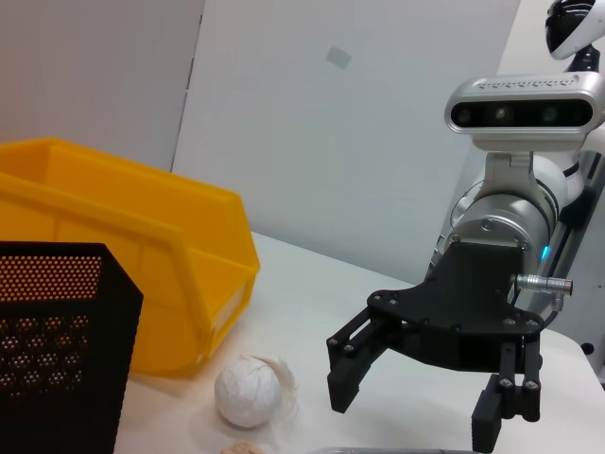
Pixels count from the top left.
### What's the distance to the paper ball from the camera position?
37.7 cm

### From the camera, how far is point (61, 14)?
52.5 cm

